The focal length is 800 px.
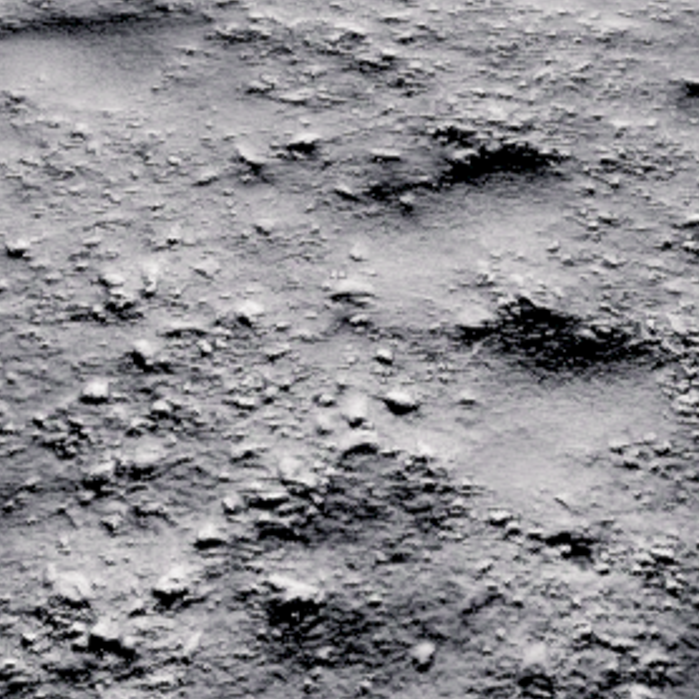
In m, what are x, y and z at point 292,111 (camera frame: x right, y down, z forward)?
(-0.25, -1.13, 3.77)

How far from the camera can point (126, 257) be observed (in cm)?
315

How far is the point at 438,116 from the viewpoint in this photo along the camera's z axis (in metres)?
3.73

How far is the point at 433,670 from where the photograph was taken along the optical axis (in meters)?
2.16

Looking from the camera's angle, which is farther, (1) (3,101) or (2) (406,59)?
(2) (406,59)

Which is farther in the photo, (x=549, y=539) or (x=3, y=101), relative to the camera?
(x=3, y=101)

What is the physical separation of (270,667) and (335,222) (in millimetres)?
1683

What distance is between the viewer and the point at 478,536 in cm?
238

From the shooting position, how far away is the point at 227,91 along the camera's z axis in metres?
3.88

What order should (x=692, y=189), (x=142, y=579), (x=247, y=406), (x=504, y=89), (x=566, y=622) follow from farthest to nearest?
(x=504, y=89) → (x=692, y=189) → (x=247, y=406) → (x=142, y=579) → (x=566, y=622)

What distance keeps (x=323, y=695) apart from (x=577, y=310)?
1531 mm

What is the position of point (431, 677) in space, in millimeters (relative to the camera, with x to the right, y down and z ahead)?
(225, 805, 2146)

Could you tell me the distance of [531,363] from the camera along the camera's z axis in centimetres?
277

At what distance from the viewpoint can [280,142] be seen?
362cm

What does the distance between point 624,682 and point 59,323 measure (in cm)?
209

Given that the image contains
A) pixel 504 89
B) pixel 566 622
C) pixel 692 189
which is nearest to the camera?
pixel 566 622

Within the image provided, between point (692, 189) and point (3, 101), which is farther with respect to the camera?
point (3, 101)

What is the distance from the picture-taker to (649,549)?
7.62 feet

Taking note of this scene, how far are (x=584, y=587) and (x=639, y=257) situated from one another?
4.61 feet

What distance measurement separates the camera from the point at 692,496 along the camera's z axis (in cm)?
242

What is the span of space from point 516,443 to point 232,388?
3.05 feet

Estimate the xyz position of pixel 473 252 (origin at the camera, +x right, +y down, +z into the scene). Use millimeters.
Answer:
(501, -390, 3132)

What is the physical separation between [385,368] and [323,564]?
699mm
